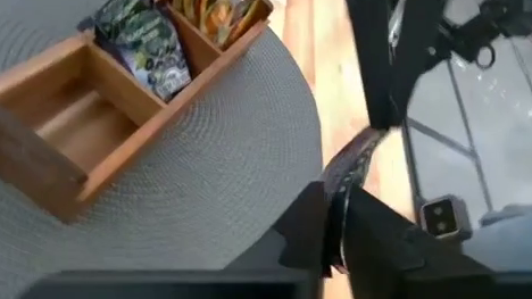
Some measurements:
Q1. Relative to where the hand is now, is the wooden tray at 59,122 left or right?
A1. left

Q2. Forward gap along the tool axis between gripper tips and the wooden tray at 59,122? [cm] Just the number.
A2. 13.7

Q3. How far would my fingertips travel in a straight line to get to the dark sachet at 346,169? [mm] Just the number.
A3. 10

